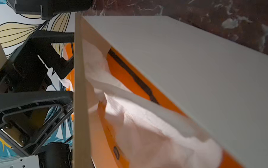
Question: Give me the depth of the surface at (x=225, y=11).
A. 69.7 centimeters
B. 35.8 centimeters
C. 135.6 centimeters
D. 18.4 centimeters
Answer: D.

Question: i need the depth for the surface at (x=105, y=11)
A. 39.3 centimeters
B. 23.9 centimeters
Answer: A.

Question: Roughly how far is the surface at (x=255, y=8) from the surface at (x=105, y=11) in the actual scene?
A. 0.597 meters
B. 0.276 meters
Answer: B.

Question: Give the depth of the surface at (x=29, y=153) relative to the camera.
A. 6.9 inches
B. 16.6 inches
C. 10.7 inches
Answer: A.

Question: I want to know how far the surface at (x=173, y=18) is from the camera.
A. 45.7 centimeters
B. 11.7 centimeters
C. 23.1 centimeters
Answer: C.

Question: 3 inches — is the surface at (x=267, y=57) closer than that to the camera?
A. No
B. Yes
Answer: A.

